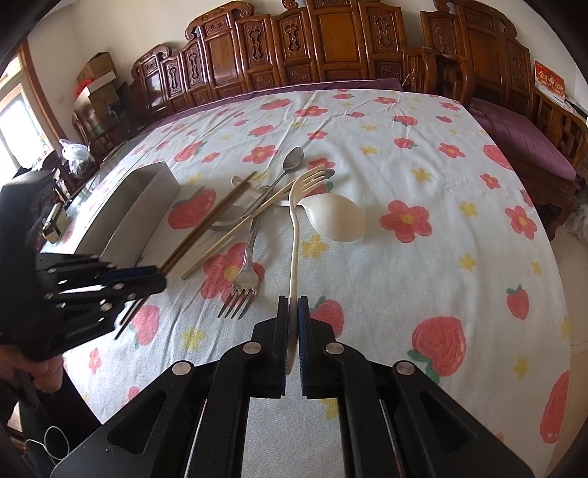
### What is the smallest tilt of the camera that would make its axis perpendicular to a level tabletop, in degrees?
40°

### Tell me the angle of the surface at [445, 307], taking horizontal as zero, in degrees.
0°

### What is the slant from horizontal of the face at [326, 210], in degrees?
16°

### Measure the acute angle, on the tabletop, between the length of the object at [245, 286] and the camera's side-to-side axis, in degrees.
71°

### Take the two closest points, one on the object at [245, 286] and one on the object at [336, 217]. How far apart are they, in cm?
4 cm

